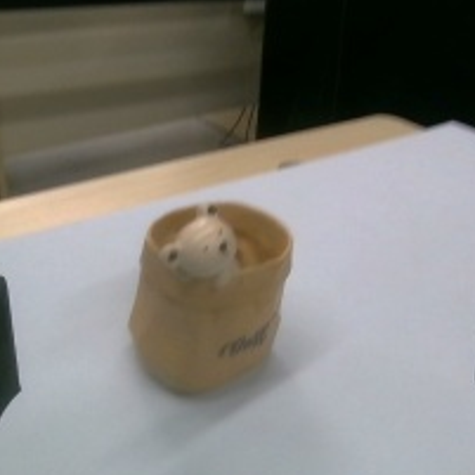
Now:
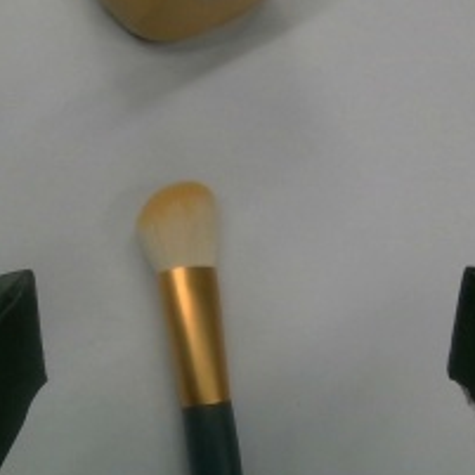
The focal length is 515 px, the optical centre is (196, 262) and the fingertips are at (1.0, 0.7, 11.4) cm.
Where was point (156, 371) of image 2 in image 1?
out of view
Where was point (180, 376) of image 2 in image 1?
out of view
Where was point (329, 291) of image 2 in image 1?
out of view
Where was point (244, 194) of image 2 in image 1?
out of view
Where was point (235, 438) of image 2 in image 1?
out of view
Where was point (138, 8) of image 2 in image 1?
[173, 371]
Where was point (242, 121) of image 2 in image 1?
[265, 447]
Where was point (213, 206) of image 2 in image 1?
out of view
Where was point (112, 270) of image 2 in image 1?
out of view
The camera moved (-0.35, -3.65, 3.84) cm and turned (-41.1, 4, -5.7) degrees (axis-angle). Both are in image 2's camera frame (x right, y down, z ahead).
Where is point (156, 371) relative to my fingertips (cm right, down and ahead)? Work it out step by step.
In image 1: out of view, so can't triangulate
Depth by eye ≈ 18.1 cm
Right of the camera = (x − centre x) × depth ÷ focal length = (156 − 196) × 18.1 ÷ 515 = -1.4 cm
Down from the camera = (y − centre y) × depth ÷ focal length = (371 − 262) × 18.1 ÷ 515 = 3.8 cm
Offset = (right, down, depth) − fingertips = (-1.4, 3.8, 18.1) − (1.0, 0.7, 11.4) = (-2.4, 3.1, 6.7) cm
Between the fingers? no
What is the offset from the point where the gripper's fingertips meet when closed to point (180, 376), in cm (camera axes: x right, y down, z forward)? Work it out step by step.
In image 1: out of view, so can't triangulate
Depth by eye ≈ 17.1 cm
Right of the camera = (x − centre x) × depth ÷ focal length = (180 − 196) × 17.1 ÷ 515 = -0.5 cm
Down from the camera = (y − centre y) × depth ÷ focal length = (376 − 262) × 17.1 ÷ 515 = 3.8 cm
Offset = (right, down, depth) − fingertips = (-0.5, 3.8, 17.1) − (1.0, 0.7, 11.4) = (-1.5, 3.1, 5.7) cm
Between the fingers? no
